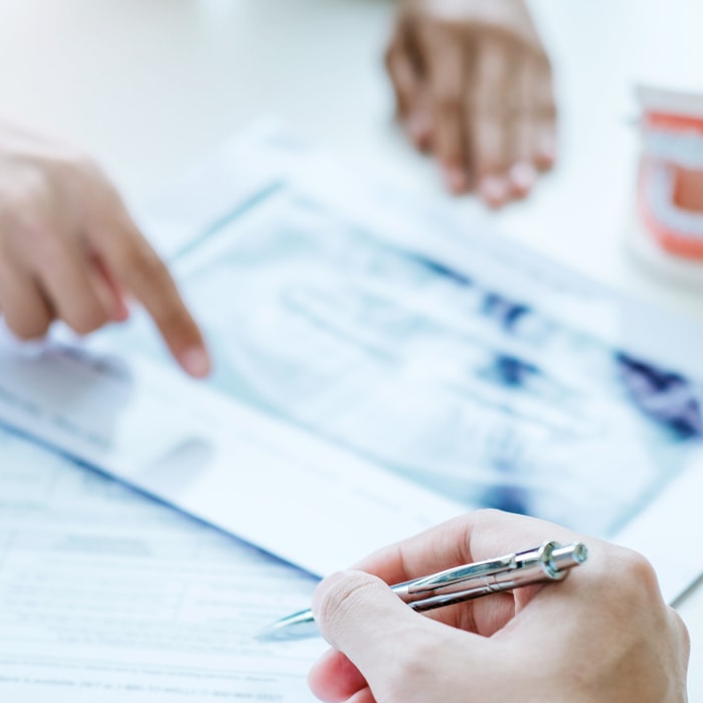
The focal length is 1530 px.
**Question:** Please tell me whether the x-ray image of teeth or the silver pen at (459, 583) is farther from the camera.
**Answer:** the x-ray image of teeth

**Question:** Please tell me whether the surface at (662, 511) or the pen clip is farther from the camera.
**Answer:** the surface at (662, 511)

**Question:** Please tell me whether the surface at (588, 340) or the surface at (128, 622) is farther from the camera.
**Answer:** the surface at (588, 340)

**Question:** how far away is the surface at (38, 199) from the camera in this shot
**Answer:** about 0.696 meters

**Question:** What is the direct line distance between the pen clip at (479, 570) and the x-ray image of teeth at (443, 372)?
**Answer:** about 0.184 meters

